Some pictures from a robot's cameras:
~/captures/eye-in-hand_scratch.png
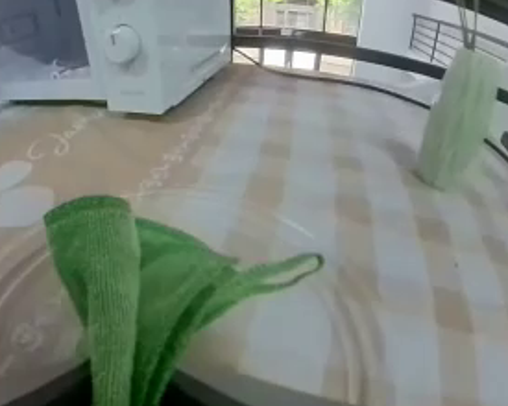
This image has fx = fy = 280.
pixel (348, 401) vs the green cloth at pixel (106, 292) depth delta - 0.05 metres
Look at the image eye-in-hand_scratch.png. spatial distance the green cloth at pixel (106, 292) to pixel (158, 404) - 0.04 metres
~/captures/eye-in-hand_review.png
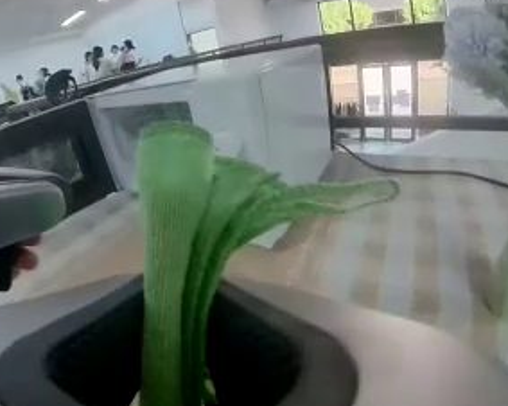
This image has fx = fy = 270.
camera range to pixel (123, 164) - 0.58 metres
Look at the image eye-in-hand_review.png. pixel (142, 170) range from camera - 0.09 metres
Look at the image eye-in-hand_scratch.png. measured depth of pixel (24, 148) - 0.26 metres
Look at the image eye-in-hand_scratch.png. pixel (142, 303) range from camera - 0.09 metres
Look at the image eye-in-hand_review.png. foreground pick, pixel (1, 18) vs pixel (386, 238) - pixel (386, 238)
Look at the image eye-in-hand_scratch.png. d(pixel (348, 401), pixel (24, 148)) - 0.38 metres
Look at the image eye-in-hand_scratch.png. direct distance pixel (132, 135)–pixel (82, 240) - 0.25 metres
